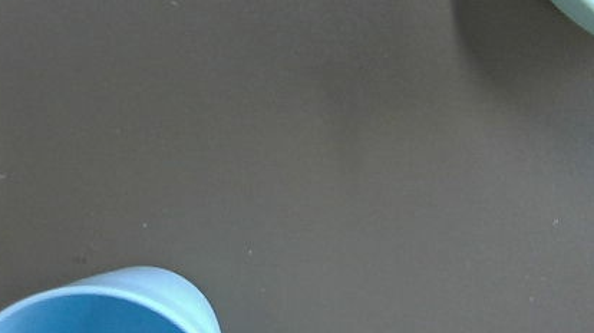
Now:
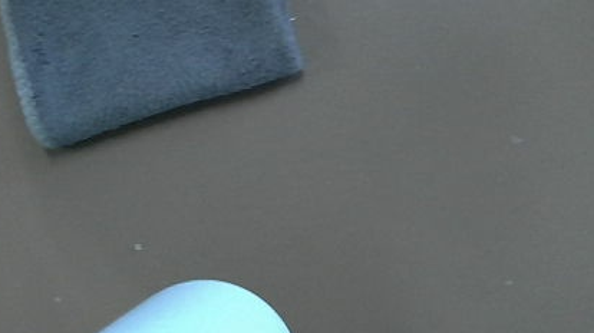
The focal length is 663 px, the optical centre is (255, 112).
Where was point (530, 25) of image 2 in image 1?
[52, 61]
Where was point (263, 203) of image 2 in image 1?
out of view
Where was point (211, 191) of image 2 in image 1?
out of view
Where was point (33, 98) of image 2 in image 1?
out of view
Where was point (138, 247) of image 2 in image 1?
out of view
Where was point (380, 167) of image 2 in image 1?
out of view
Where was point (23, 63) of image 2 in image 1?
out of view
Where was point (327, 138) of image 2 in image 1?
out of view
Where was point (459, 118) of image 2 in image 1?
out of view
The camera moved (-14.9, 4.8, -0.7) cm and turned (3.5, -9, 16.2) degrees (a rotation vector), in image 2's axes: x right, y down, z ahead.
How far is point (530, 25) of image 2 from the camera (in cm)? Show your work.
Match in image 1: (52, 61)
Lens distortion: small
With the camera's turn undone = (52, 61) rotated by (-3.5, 9, -16.2) degrees = (160, 144)
Disparity in x = 160 - 530 = -370 px
Pixels from centre = 160 - 255 = -95 px
Depth = (focal length * move right - pixels from centre * move ahead) / disparity = (663 * (-14.9) - (-95) * (-0.7)) / (-370) = (-9878.7 - 66.5) / (-370) = -9945.2 / (-370) = 26.9 cm
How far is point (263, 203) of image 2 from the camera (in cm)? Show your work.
Match in image 1: out of view, so can't triangulate
Depth by eye ~ 28.3 cm
